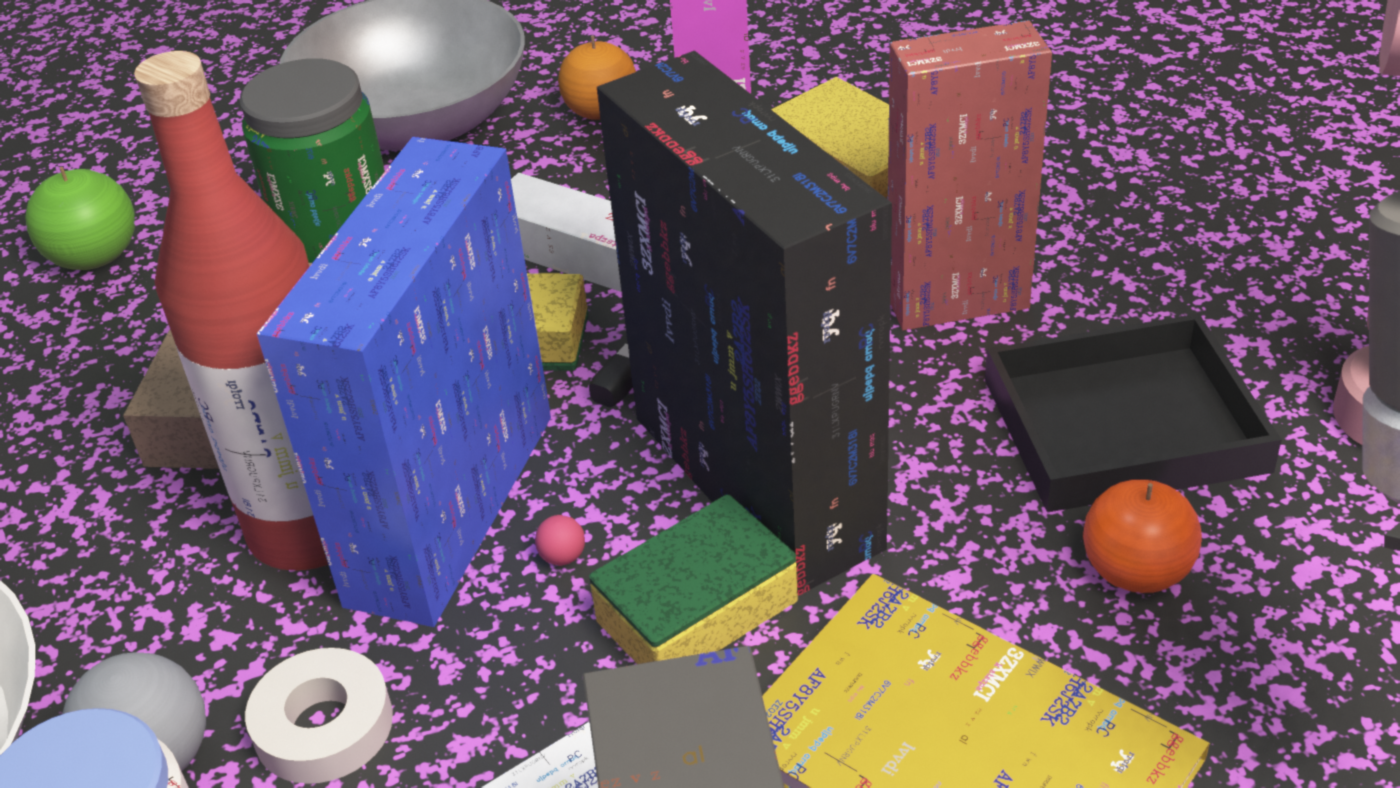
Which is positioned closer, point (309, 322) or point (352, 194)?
point (309, 322)

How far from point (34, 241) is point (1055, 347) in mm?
689

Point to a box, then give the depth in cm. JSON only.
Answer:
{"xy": [965, 171], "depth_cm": 98.5}

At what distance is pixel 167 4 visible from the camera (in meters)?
1.458

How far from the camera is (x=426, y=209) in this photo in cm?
84.8

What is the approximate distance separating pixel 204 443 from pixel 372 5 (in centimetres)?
47.0

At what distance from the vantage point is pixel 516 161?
4.049 feet

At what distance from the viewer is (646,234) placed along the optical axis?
87.7 centimetres

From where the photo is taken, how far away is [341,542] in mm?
871

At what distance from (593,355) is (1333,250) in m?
0.491

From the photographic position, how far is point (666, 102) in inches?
33.03

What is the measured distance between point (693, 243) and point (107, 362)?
1.534 ft

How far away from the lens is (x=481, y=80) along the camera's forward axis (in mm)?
1302

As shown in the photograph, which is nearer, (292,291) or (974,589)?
(292,291)

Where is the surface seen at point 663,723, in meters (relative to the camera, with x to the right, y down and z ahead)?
(-0.014, 0.124, 0.621)

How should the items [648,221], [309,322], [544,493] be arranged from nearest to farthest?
[309,322], [648,221], [544,493]

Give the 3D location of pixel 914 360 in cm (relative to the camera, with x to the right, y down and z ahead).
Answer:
(13.4, -2.1, 103.6)

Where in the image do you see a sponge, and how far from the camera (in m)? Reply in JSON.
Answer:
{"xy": [695, 585], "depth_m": 0.857}

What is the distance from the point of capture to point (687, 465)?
3.164 feet
